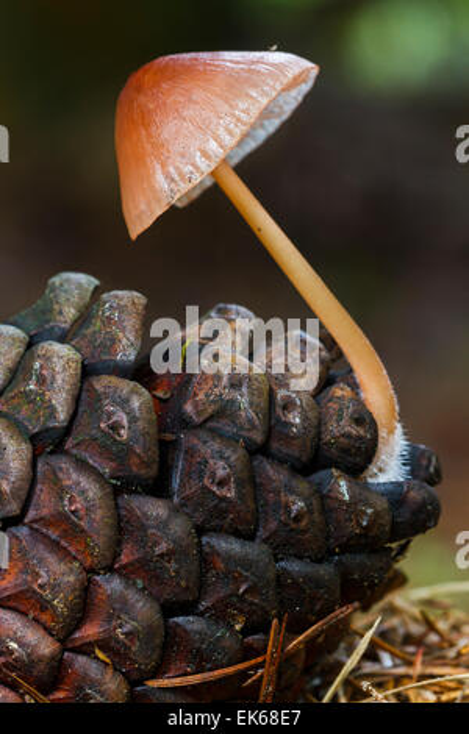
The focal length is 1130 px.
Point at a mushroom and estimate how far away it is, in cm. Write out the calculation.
Pixel: (204, 149)
Endpoints: (157, 58), (404, 470)
Size in the image = √((404 - 157)² + (470 - 58)²) = 480 px
Physical size ≈ 4.9 cm
Depth = focal length · physical size / size in the image = 1130 · 4.9 / 480 = 11.5 cm
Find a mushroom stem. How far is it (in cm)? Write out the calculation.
Pixel: (324, 311)
Endpoints: (224, 161), (399, 452)
Size in the image = √((399 - 224)² + (452 - 161)²) = 340 px
Physical size ≈ 3.7 cm
Depth = focal length · physical size / size in the image = 1130 · 3.7 / 340 = 12.3 cm
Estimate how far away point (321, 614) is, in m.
0.114
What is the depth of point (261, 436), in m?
0.111
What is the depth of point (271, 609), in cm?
11.0
